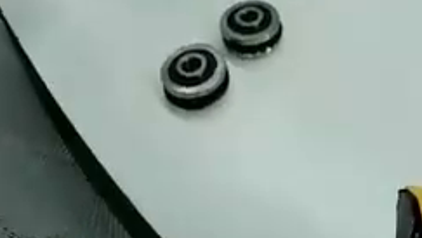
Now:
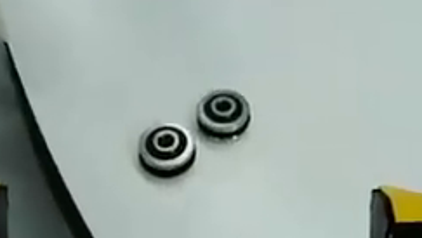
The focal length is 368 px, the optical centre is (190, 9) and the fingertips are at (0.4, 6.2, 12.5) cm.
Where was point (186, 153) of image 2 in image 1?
[216, 75]
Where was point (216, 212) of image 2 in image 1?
[254, 141]
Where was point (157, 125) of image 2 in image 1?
[179, 51]
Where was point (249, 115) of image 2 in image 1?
[279, 23]
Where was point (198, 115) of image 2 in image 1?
[223, 31]
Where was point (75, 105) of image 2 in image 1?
[83, 59]
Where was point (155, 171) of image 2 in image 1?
[183, 102]
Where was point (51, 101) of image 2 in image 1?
[57, 63]
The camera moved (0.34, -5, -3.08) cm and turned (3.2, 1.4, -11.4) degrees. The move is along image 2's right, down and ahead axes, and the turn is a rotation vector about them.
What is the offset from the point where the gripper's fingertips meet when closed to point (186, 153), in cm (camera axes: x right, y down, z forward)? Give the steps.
Match in image 1: (216, 75)
Lens distortion: too large to triangulate
Depth by eye ≈ 25.4 cm
Right of the camera ≈ -0.2 cm
Down from the camera ≈ 10.5 cm
From the fingertips = (right, down, depth) - fingertips = (-0.2, 10.5, 25.4) - (0.4, 6.2, 12.5) = (-0.6, 4.3, 12.9) cm
Between the fingers? no
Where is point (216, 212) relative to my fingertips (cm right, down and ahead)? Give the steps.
Match in image 1: (254, 141)
Lens distortion: too large to triangulate
Depth by eye ≈ 22.8 cm
Right of the camera ≈ 1.8 cm
Down from the camera ≈ 14.1 cm
From the fingertips = (right, down, depth) - fingertips = (1.8, 14.1, 22.8) - (0.4, 6.2, 12.5) = (1.4, 7.9, 10.3) cm
Between the fingers? no
